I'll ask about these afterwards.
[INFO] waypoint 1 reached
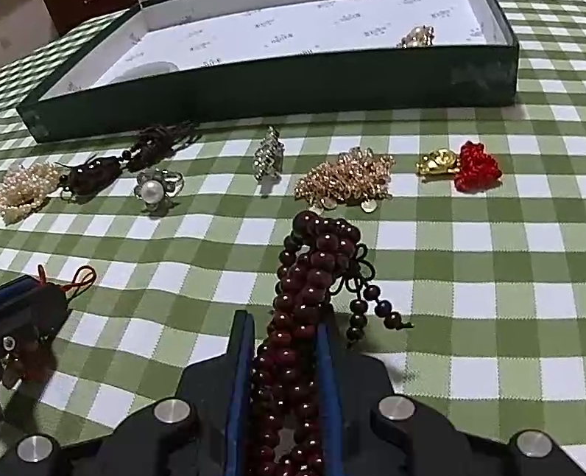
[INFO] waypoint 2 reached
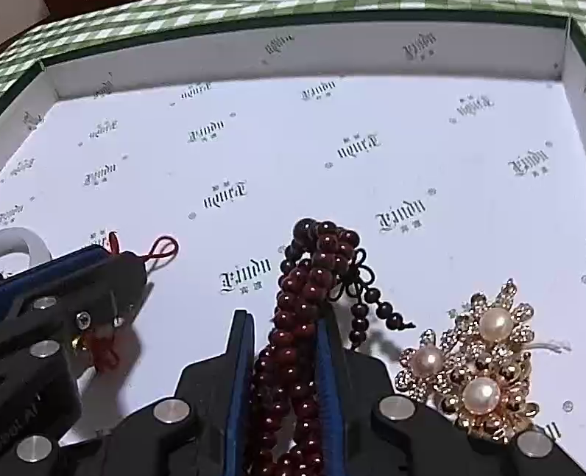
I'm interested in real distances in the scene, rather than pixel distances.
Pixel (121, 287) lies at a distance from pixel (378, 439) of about 105 mm.
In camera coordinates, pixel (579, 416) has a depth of 103 mm.
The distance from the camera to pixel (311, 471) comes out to 95 mm.
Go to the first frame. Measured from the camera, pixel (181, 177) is 223 mm away.
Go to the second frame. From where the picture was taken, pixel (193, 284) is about 161 mm away.
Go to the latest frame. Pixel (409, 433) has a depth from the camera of 70 mm.
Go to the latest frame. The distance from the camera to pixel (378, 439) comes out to 72 mm.
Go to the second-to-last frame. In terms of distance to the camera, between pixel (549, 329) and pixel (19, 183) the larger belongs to pixel (19, 183).
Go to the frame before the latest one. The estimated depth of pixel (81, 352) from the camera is 160 mm.
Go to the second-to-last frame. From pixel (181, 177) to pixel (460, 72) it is 150 mm.
